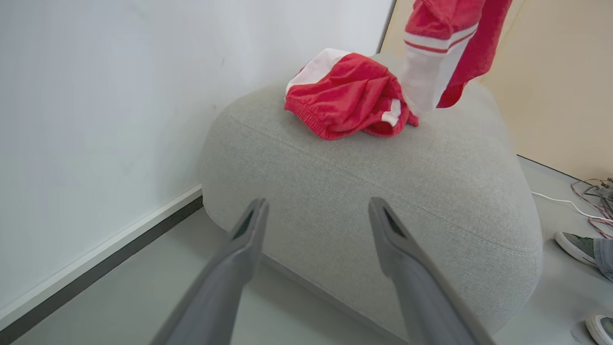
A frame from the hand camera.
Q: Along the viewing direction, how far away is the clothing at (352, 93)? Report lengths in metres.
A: 0.376 m
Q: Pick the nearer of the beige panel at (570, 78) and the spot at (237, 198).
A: the spot at (237, 198)
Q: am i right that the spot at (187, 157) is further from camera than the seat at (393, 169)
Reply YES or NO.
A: YES
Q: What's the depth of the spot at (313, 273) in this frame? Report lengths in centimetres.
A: 40.3 cm
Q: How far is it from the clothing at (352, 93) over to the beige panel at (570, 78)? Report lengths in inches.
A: 52.6 in
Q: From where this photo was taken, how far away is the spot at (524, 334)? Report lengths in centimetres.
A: 51.9 cm
